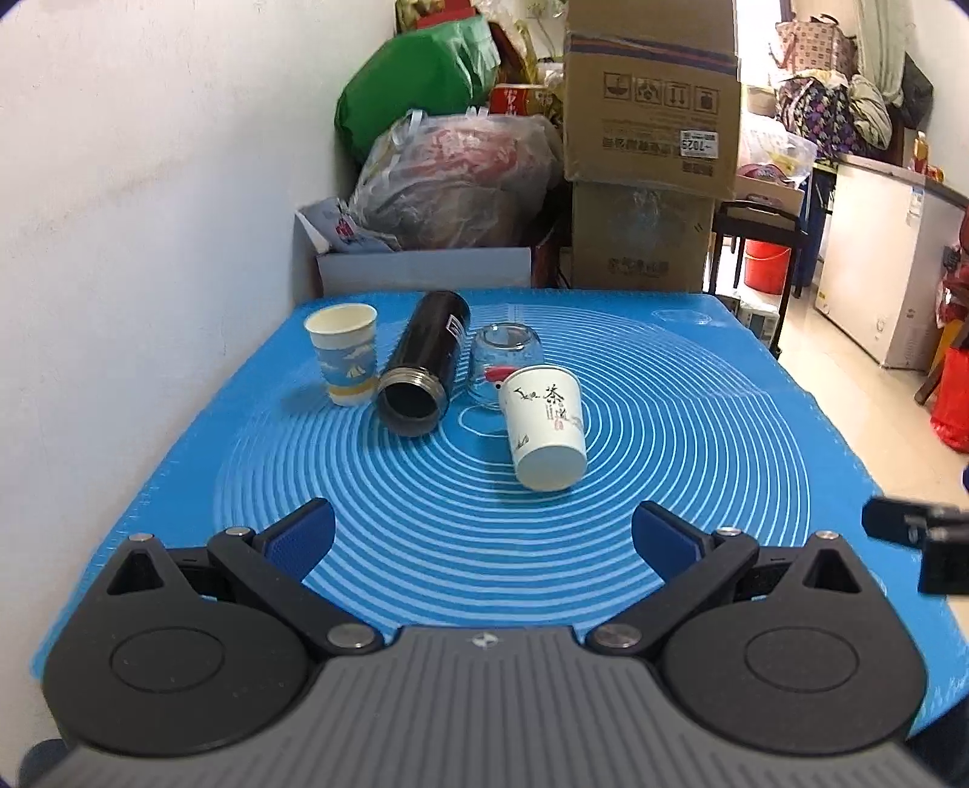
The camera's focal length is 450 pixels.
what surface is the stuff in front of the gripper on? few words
blue surface with white curved lines
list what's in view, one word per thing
cups, bottle, glass, boxes, bags, bucket, gripper
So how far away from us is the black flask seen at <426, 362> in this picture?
39.4 cm
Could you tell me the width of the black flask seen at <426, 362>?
6.0 cm
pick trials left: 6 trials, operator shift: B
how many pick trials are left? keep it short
6 trials
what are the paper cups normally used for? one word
drinking
